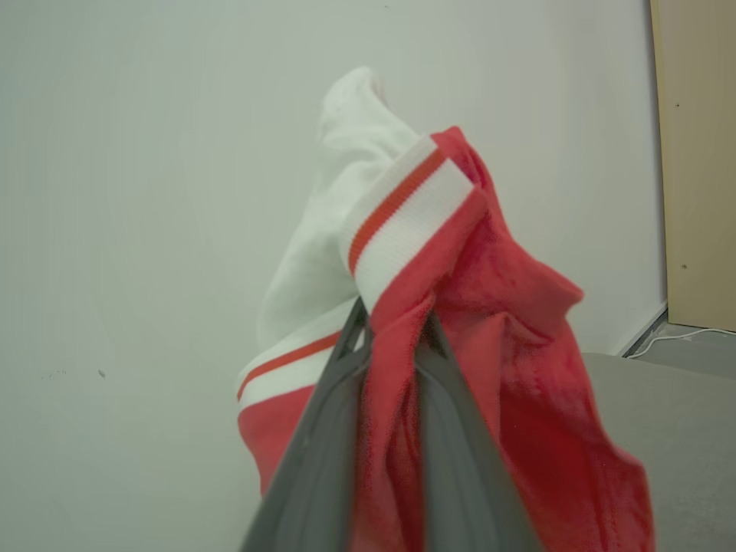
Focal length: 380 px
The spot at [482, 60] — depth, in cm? The spot at [482, 60] is at a depth of 63.6 cm.
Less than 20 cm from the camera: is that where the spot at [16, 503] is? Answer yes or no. no
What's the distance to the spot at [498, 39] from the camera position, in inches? In camera coordinates, the spot at [498, 39] has a depth of 26.0 in.
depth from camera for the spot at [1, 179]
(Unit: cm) Along the camera's viewing axis, the spot at [1, 179] is 33.1 cm out.
